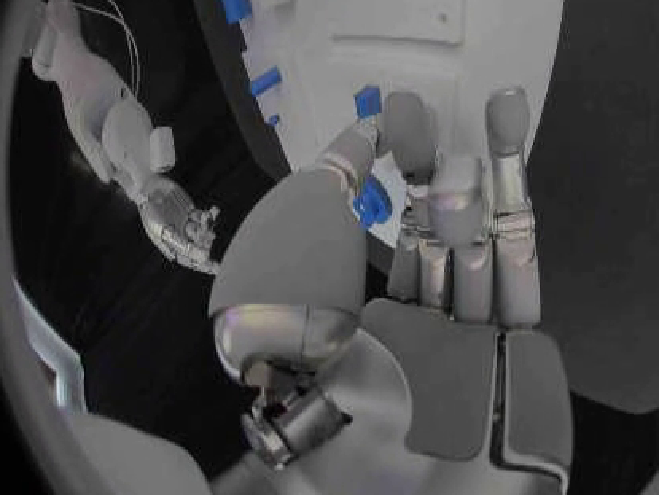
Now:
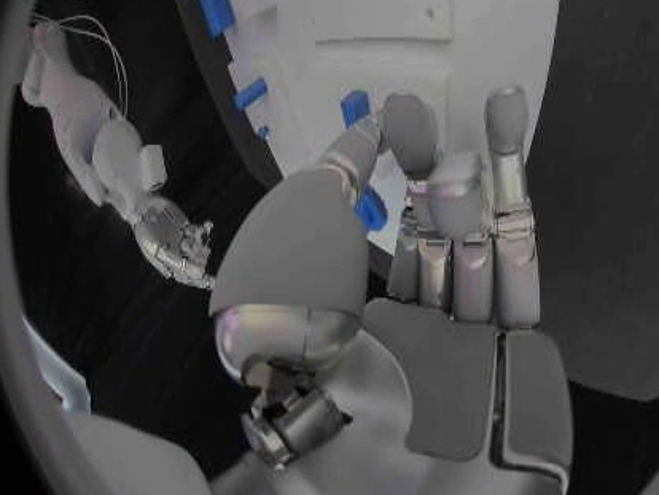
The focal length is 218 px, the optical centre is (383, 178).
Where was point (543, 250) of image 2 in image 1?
[543, 251]
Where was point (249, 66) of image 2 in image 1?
[263, 55]
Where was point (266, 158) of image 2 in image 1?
[274, 146]
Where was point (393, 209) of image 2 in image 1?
[396, 205]
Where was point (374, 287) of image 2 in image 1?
[374, 285]
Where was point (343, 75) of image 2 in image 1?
[357, 70]
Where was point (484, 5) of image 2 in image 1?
[493, 14]
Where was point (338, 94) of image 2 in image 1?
[351, 88]
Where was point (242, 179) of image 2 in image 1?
[249, 166]
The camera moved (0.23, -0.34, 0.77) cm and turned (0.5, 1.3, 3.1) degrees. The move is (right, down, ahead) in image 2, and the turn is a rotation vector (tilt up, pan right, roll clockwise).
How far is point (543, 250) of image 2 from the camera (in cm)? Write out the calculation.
Match in image 1: (543, 251)
Lens distortion: too large to triangulate
Depth by eye ≈ 14.7 cm
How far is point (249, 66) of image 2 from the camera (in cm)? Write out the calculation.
Match in image 1: (263, 55)
Lens distortion: too large to triangulate
Depth by eye ≈ 22.1 cm
